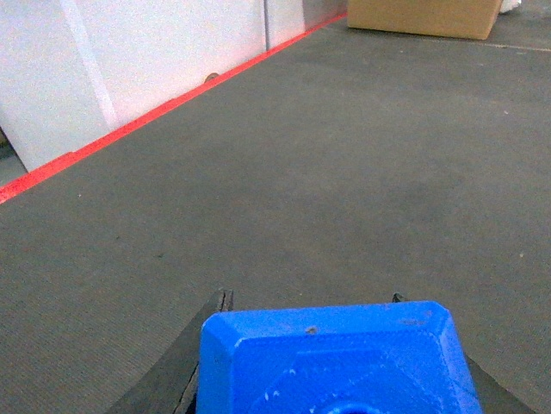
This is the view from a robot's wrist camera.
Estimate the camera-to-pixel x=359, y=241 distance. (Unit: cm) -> 41.0 centimeters
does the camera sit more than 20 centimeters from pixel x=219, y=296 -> No
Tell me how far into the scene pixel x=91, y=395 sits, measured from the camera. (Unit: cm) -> 28.4 centimeters
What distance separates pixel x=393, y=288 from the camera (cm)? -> 35.5 centimeters
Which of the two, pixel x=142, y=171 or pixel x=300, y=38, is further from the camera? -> Pixel x=300, y=38
